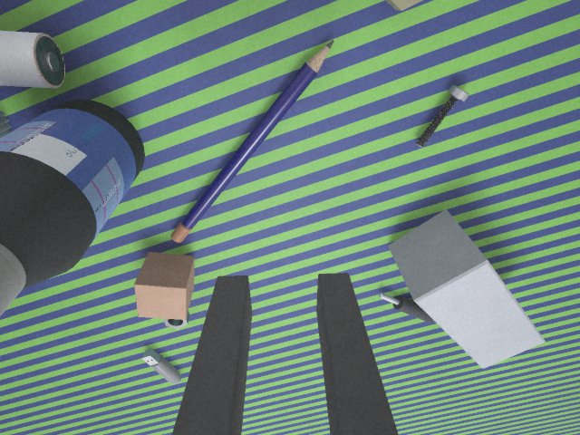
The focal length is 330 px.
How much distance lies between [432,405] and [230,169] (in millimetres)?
347

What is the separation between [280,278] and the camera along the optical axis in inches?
9.23

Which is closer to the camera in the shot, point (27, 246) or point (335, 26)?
point (27, 246)

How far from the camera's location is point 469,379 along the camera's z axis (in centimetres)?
33.0

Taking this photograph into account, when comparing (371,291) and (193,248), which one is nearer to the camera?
(193,248)

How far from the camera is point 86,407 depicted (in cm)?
31.8

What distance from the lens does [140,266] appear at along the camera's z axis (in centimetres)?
22.1

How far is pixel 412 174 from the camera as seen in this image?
192 millimetres

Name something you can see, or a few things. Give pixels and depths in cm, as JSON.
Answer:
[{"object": "block", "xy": [463, 291], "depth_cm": 17.9}, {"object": "bolt", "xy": [442, 113], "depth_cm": 16.6}, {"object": "bottle", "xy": [61, 188], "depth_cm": 11.0}, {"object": "plug", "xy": [407, 306], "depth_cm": 24.5}, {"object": "pen", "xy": [252, 141], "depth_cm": 16.7}, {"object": "cube", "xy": [165, 285], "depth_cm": 19.3}]

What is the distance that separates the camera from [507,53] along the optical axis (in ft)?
0.518

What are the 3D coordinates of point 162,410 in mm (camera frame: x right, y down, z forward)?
(-127, 194, 331)

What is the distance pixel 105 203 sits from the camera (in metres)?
0.132

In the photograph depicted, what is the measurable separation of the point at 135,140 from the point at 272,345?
19.7 cm

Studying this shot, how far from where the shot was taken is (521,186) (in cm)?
20.2

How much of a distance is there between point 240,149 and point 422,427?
39.8cm

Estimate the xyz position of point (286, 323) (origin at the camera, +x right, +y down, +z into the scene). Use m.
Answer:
(-0.003, 0.085, 0.264)

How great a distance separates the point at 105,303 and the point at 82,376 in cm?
10.4

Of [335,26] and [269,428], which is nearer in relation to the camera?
[335,26]
